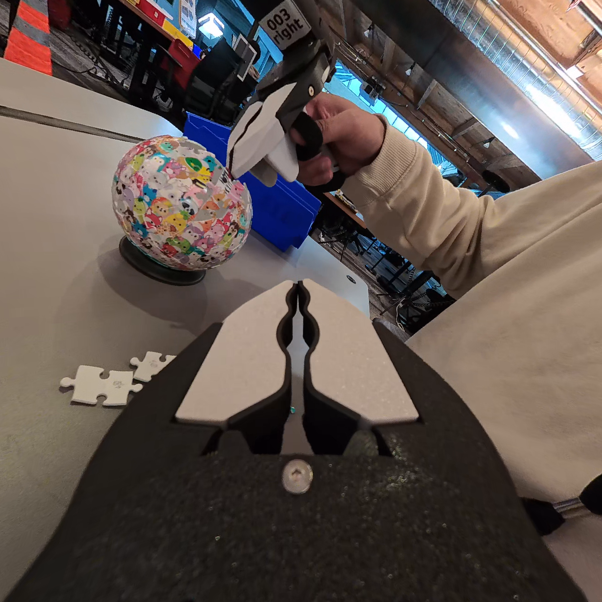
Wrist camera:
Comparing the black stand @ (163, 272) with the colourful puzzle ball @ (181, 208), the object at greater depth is the black stand.
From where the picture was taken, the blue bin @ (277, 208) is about 487mm away.
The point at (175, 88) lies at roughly 2317mm from the camera.
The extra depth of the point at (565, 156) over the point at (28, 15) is 2120mm.
